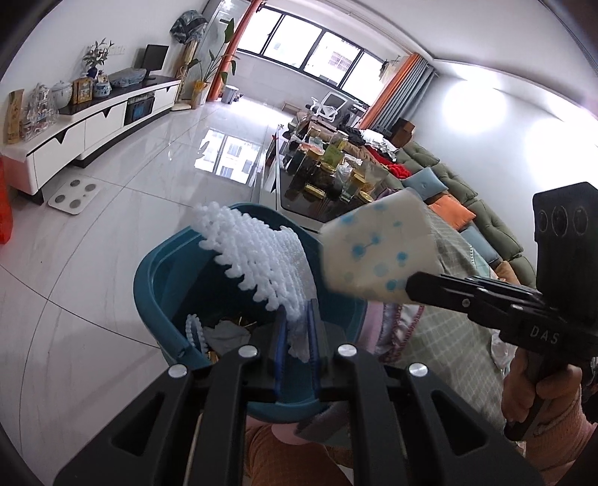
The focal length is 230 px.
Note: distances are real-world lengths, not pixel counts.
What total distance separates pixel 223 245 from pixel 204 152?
1.811m

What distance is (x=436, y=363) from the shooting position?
129 mm

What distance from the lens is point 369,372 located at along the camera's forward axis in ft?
0.202

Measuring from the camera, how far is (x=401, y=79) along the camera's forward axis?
8.340 ft

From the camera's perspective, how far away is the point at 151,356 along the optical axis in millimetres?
558

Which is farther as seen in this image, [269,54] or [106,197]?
[269,54]

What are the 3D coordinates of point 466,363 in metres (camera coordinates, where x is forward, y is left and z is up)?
(0.149, -0.151, -0.104)

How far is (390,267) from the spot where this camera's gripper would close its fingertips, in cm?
6.1

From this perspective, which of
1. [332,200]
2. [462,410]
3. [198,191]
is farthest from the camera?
[198,191]

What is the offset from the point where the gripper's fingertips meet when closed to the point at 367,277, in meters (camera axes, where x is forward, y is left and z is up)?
(0.012, -0.043, 0.017)

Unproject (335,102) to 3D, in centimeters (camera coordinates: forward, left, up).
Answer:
(333.9, -60.3, 252.2)

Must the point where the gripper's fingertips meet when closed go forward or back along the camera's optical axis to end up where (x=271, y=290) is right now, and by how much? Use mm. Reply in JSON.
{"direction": "back", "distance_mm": 33}

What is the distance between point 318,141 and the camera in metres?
1.411

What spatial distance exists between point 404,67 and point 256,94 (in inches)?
105.68

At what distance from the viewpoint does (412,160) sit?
238.7 centimetres

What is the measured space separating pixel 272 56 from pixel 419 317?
16.062 ft

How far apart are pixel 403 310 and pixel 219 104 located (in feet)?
11.494

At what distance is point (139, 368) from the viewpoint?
0.507 m

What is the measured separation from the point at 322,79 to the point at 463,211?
12.390 feet

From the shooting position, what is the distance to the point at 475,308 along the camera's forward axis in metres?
0.106

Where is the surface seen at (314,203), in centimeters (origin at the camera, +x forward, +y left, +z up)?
(93.2, -6.0, 18.9)

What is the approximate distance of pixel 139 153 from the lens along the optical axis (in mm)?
1197

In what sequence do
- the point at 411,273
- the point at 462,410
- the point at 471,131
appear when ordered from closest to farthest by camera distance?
the point at 462,410 < the point at 411,273 < the point at 471,131

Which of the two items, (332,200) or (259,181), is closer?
(332,200)

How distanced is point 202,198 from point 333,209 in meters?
0.753

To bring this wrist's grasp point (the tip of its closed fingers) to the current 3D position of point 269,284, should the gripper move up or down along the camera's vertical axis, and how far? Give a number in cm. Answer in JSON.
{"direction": "up", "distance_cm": 2.0}

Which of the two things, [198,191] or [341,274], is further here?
[198,191]
